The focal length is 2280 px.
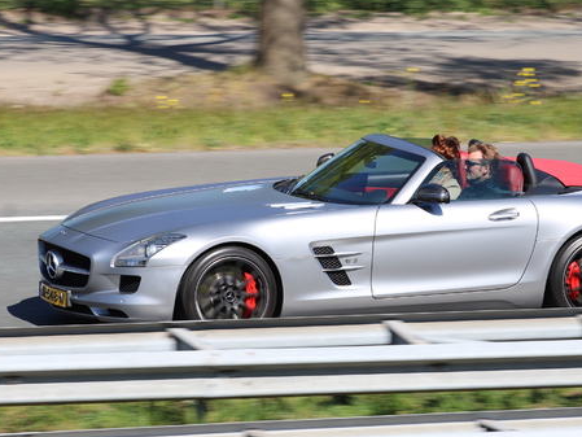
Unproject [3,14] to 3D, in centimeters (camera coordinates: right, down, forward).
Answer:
(-753, -533, 5976)

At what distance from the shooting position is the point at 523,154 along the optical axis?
1599 cm

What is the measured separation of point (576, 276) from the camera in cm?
1562

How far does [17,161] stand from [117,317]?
14466mm

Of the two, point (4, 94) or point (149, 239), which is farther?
point (4, 94)

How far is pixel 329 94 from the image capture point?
126 feet

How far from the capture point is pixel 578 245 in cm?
1550

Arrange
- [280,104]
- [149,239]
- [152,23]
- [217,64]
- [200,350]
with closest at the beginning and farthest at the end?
1. [200,350]
2. [149,239]
3. [280,104]
4. [217,64]
5. [152,23]

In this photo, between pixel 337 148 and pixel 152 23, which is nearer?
pixel 337 148

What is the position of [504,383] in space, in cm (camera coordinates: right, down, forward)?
(90, 69, 955)

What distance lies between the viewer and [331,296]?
48.4ft

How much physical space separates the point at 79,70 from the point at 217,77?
5036 millimetres

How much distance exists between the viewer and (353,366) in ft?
31.1

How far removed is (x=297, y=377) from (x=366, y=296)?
5350 millimetres

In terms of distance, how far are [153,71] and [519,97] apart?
7.78 m

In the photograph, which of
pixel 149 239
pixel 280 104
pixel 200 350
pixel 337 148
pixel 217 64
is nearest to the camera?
pixel 200 350

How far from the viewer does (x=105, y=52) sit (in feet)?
159

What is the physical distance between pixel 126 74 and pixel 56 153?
12574 mm

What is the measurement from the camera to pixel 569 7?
210 feet

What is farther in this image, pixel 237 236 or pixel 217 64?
pixel 217 64

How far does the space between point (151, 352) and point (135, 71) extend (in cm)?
3323

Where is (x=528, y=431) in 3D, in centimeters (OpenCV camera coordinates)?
(85, 76, 815)

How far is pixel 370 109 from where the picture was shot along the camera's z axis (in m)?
36.2
